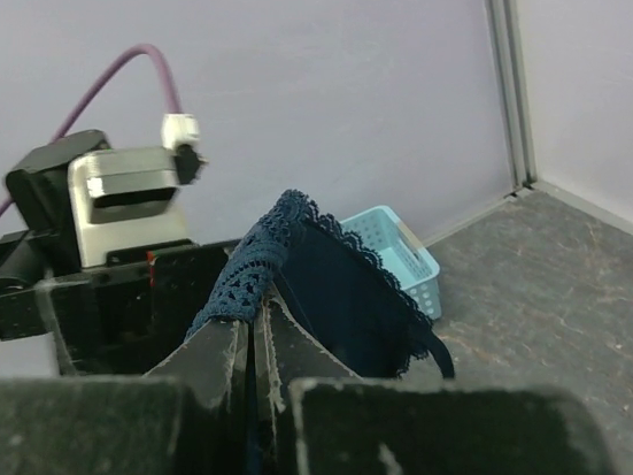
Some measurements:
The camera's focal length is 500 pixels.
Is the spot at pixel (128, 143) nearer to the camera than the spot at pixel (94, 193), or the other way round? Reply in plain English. Of the spot at pixel (94, 193) and the spot at pixel (128, 143), the camera is closer to the spot at pixel (94, 193).
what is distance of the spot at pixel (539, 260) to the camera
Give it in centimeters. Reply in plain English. As far as I can tell, the spot at pixel (539, 260) is 74.1 cm from the camera.
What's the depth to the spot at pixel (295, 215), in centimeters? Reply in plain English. The camera sees the spot at pixel (295, 215) at a depth of 14.5 cm.
